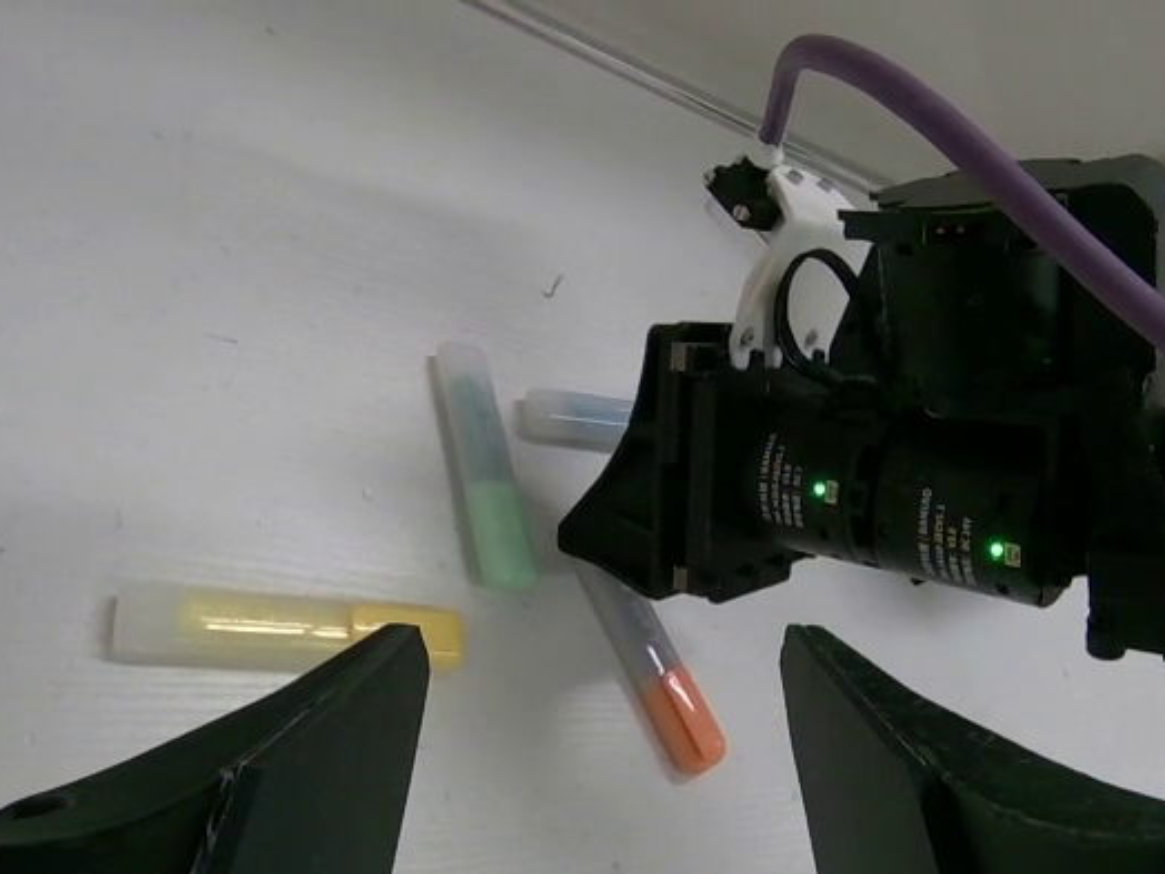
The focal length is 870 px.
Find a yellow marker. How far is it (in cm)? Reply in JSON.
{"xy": [167, 623], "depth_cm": 28.6}
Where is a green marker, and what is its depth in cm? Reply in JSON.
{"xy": [459, 365], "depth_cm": 39.1}
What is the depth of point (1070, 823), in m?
0.063
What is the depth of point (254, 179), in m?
0.378
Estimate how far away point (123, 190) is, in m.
0.342
